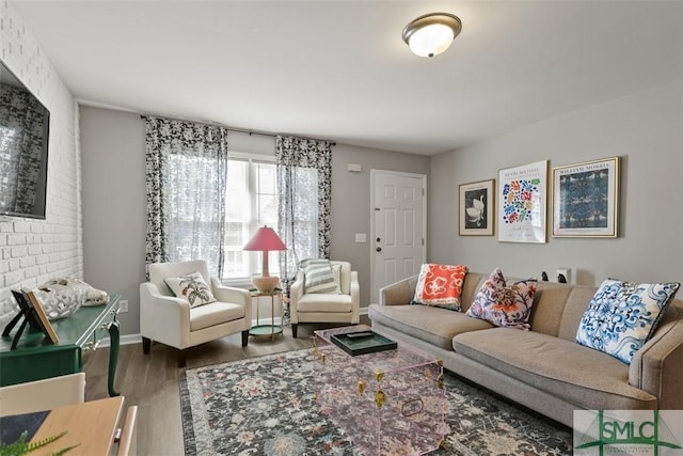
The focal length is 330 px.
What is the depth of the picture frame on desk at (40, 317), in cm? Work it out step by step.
Endpoints: (27, 291), (56, 344)
Real span ≈ 27.9 cm
Span in the image = √((56 - 27)² + (344 - 291)²) = 60 px
Distance = focal length × real span / span in the image = 330 × 27.9 / 60 = 153.4 cm
